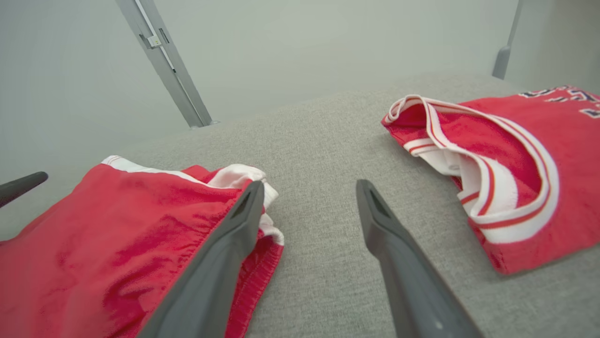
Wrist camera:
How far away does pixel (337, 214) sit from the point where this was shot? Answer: Roughly 18.2 centimeters.
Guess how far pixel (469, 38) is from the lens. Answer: Pixel (469, 38) sits about 67.7 centimeters away.
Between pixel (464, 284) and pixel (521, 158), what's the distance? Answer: Best guess: 9.1 centimeters.
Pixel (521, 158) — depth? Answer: That's 14.8 centimeters.
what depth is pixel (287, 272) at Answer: 15.5 centimeters, roughly.
